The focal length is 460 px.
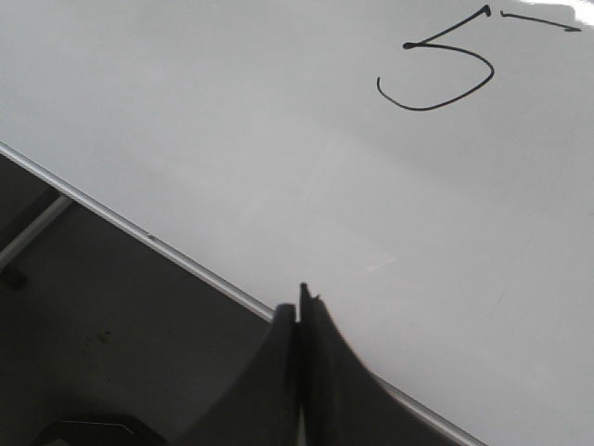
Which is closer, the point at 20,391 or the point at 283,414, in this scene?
the point at 283,414

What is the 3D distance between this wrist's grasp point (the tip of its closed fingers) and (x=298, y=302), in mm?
377

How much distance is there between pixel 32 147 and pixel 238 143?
31.0 centimetres

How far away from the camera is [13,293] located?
4.070ft

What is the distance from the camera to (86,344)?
1186 millimetres

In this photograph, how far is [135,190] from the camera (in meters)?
0.531

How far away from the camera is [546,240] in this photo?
0.351 m

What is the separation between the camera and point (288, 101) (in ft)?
1.330

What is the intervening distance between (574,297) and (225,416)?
0.369m

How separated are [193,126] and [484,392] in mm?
375

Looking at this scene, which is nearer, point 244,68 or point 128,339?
point 244,68

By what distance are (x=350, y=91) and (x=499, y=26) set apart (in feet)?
0.382

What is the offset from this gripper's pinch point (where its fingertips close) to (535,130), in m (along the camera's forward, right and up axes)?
(0.211, 0.168, 0.090)

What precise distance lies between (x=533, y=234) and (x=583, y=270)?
4.4cm

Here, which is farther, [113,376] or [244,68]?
[113,376]

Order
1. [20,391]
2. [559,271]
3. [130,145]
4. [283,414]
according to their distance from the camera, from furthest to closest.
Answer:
[20,391]
[130,145]
[559,271]
[283,414]

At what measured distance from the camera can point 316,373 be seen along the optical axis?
82mm

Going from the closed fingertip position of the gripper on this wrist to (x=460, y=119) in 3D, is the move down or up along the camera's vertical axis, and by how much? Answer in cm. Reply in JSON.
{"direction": "up", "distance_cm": 10.2}

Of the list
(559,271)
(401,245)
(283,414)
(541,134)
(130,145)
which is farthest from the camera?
(130,145)

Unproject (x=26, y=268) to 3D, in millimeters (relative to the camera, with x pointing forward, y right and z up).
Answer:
(1276, -741, -154)

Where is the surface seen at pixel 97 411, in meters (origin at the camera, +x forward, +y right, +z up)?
(1.109, -0.472, -0.477)

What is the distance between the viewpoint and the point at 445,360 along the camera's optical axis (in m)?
0.430

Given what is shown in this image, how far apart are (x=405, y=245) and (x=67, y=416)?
104.7cm

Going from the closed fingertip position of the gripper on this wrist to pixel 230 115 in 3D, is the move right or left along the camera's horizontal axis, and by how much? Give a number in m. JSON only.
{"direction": "left", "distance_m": 0.064}

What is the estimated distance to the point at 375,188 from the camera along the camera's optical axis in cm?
39.9

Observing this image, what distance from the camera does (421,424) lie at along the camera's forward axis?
6.5 cm

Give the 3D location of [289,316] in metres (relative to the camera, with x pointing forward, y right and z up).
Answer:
(0.103, -0.001, -0.024)
